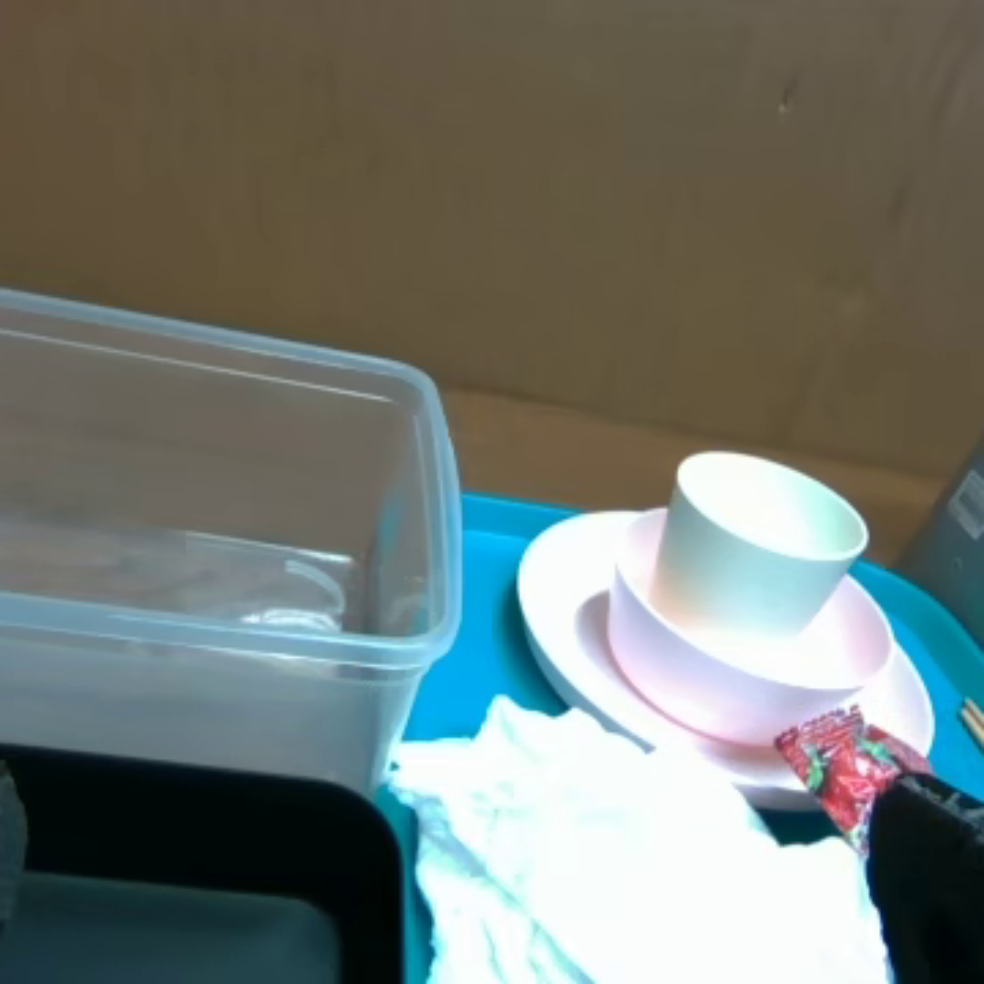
From the camera's view, a person staring at the red wrapper hears 'look at the white tissue'. Which way do they turn, right or left? Return JSON.
Answer: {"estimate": "left"}
If crop_x is updated from the white tissue's center x to the red wrapper's center x, does the crop move toward the right or left? Return JSON.
Answer: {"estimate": "right"}
